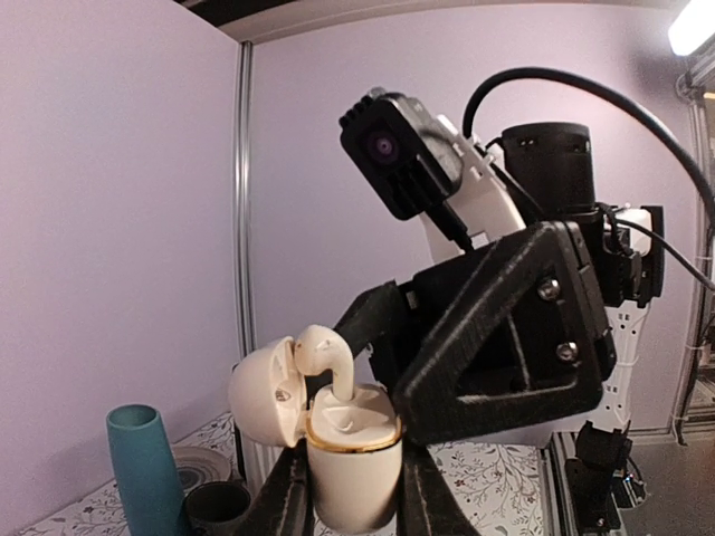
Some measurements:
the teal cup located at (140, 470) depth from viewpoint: 14.0 inches
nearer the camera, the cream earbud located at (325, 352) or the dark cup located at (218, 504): the cream earbud
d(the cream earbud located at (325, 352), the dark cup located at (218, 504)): 20.0 inches
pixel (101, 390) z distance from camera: 20.9 inches
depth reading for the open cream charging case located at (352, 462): 2.7 inches
